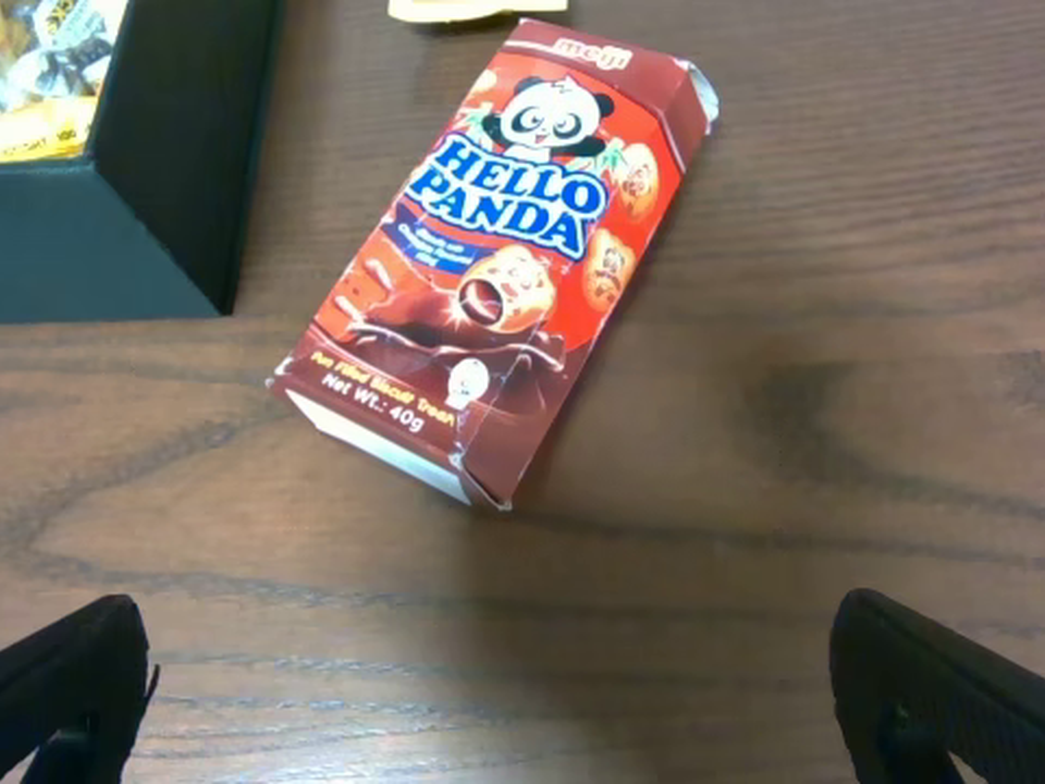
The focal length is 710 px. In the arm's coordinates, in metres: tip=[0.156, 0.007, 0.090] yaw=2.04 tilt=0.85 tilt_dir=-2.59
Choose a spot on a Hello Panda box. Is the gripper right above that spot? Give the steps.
Hello Panda box: pixel (432, 366)
Going straight down, the gripper lands at: (510, 675)
Offset right in the picture ≈ -0.017 m
Offset up in the picture ≈ 0.070 m
Picture right, in the arm's axes = (cos(yaw), sin(yaw)) = (cos(2.04), sin(2.04)) = (-0.452, 0.892)
Picture up, in the arm's axes = (-sin(yaw), cos(yaw)) = (-0.892, -0.452)
Move = offset right · picture right + offset up · picture up = -0.017 · (-0.452, 0.892) + 0.070 · (-0.892, -0.452) = (-0.055, -0.047) m
New position = tip + move = (0.156, 0.007) + (-0.055, -0.047) = (0.101, -0.040) m
Distance to move = √((-0.055)² + (-0.047)²) = 0.072 m
Lined up (within 0.02 m)? 0.072 ≥ 0.02, so no
